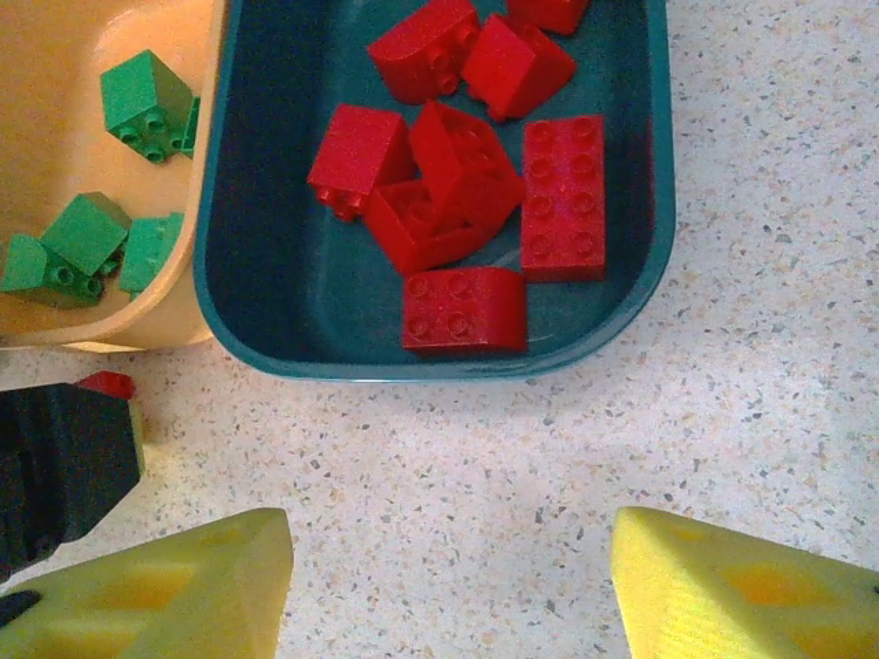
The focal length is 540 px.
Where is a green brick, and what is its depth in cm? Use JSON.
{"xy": [89, 232], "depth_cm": 27.1}
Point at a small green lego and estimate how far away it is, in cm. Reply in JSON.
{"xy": [37, 275], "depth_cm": 26.1}
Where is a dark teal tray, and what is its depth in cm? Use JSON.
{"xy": [300, 294], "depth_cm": 24.5}
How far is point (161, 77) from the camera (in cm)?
27.8
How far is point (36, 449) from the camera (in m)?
0.190
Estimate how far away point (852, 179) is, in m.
0.203
